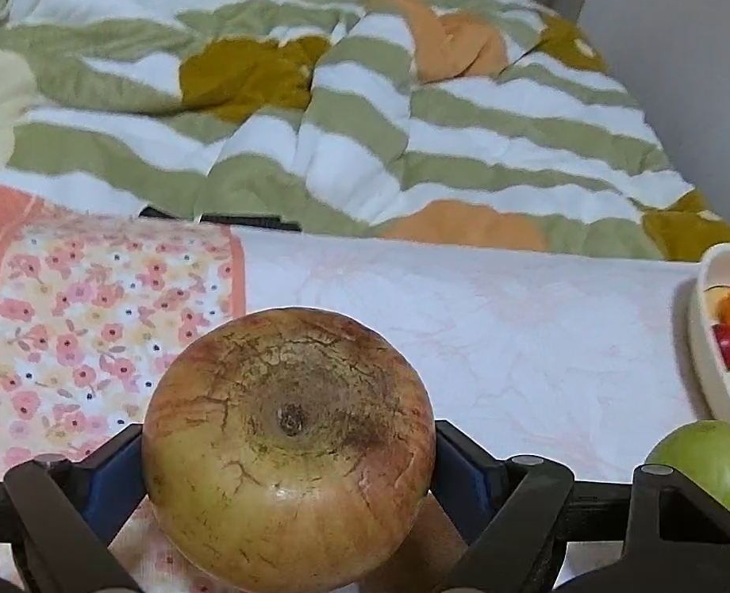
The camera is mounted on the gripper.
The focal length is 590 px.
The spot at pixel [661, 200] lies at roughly 77.8 cm from the camera.
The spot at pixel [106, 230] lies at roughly 26.0 cm from the camera.
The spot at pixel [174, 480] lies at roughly 11.4 cm from the camera.
